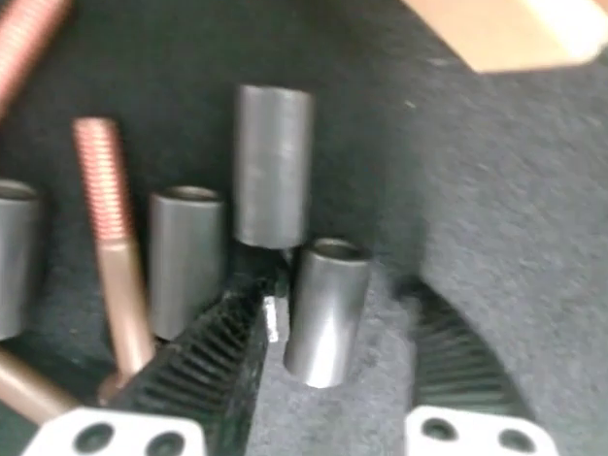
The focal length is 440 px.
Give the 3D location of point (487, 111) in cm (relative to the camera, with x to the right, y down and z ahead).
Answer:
(4.4, -2.8, 10.5)

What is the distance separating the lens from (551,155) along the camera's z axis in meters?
0.109

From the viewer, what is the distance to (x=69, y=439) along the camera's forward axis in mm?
72

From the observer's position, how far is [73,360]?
0.408ft

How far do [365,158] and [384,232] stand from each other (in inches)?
0.81

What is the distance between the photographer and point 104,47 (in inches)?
3.91

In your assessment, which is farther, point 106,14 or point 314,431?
point 314,431

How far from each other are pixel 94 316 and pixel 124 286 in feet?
0.069

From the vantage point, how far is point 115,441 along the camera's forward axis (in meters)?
0.072

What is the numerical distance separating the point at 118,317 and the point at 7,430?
0.063 m

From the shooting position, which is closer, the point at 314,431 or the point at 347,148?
the point at 347,148

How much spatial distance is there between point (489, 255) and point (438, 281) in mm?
15

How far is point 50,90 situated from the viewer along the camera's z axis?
102 mm

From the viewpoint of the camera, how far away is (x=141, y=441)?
72 mm

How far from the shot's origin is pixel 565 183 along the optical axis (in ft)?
0.367

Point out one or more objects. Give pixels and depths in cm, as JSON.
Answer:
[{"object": "bolt", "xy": [113, 239], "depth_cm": 10.5}]

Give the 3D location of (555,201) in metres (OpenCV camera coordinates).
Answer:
(0.065, -0.007, 0.113)

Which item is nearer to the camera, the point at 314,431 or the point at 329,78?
the point at 329,78
